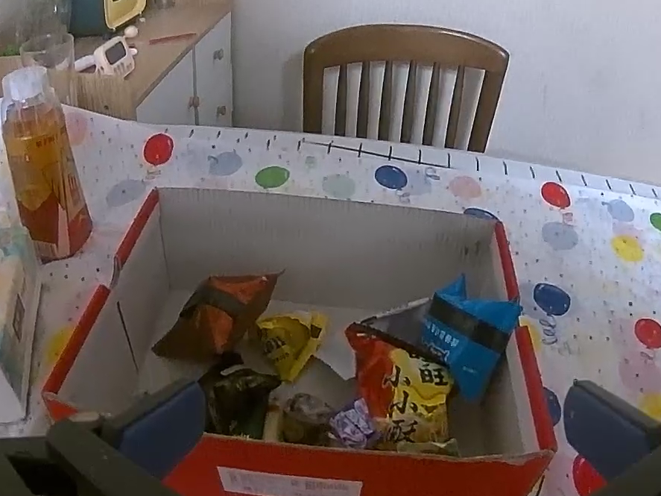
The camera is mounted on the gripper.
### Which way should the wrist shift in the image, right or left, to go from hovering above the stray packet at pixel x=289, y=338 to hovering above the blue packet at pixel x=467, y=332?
Right

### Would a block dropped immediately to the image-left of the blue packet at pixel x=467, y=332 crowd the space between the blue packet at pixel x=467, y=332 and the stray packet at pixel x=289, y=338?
Yes

